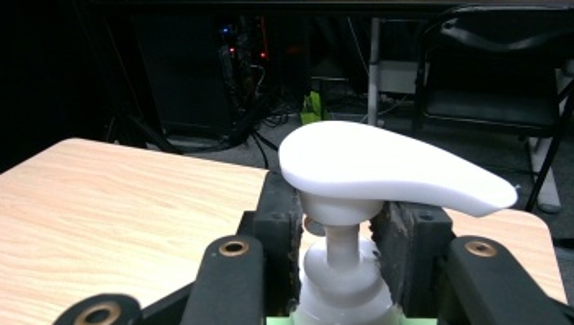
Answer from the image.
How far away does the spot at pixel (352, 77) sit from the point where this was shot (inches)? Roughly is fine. 83 in.
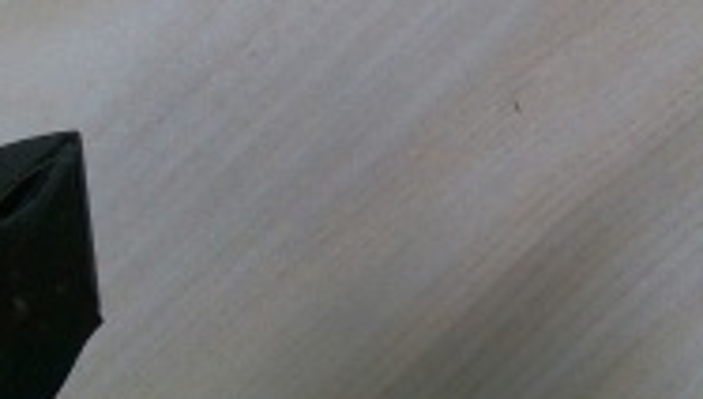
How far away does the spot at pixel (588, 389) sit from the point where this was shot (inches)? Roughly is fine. 5 in.
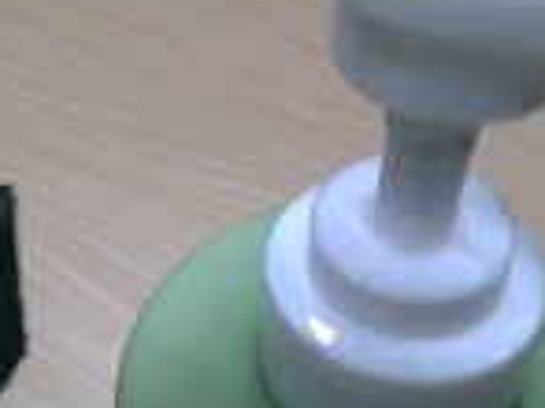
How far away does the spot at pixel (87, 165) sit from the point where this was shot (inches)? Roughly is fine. 17 in.
